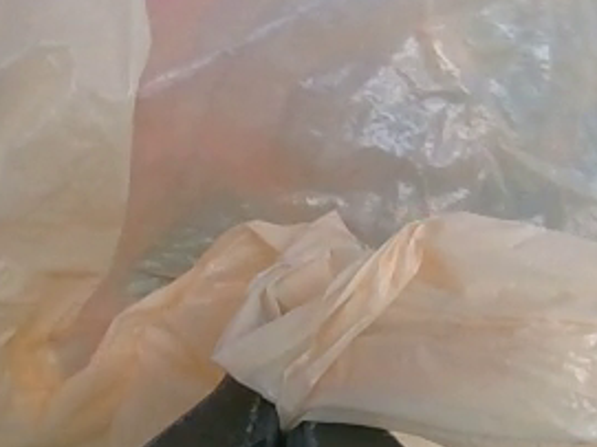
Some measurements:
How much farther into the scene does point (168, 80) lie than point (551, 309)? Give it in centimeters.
8.7 centimeters.

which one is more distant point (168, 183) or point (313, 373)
Point (168, 183) is farther.

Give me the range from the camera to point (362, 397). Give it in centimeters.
That's 10.5 centimeters.

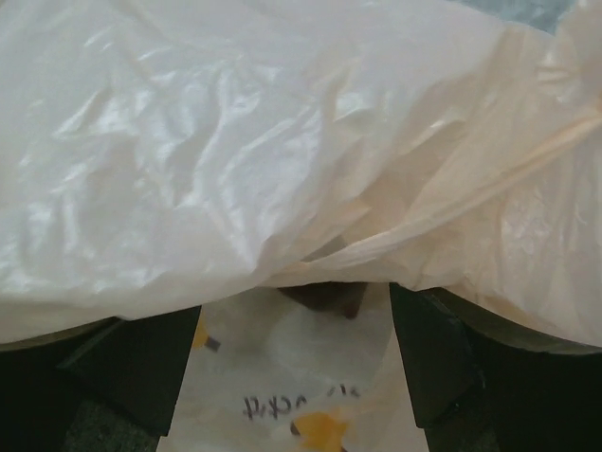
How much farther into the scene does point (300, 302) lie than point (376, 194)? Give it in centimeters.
4.0 centimeters.

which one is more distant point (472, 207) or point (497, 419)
Point (472, 207) is farther.

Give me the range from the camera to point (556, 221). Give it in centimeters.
That's 15.7 centimeters.

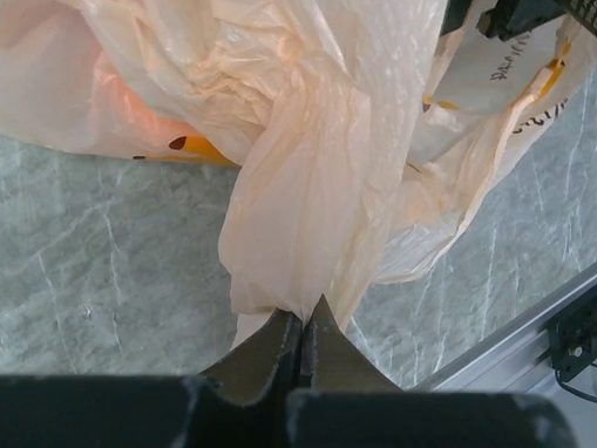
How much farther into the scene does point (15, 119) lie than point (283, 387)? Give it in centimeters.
13.3 centimeters.

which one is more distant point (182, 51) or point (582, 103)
Point (582, 103) is farther.

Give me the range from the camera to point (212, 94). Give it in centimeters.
That's 19.2 centimeters.

